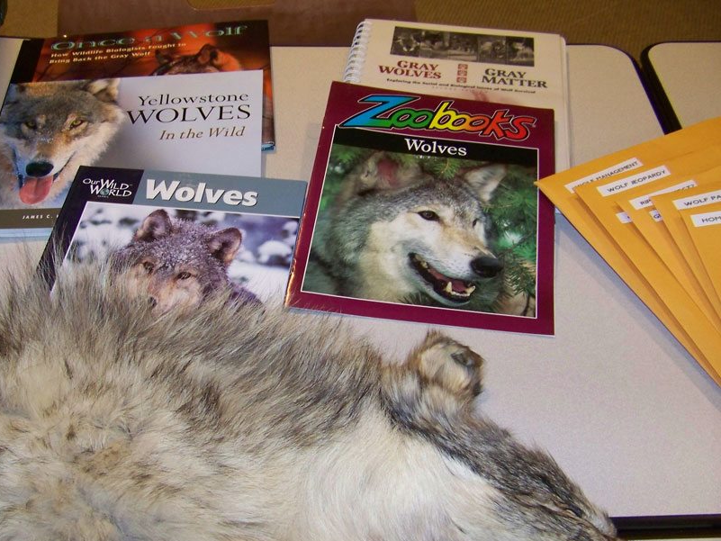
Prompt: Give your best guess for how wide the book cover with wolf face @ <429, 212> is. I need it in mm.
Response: 220

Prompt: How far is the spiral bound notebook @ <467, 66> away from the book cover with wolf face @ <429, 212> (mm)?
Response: 195

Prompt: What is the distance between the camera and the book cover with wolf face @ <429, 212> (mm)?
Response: 950

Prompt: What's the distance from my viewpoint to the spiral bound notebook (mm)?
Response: 1058

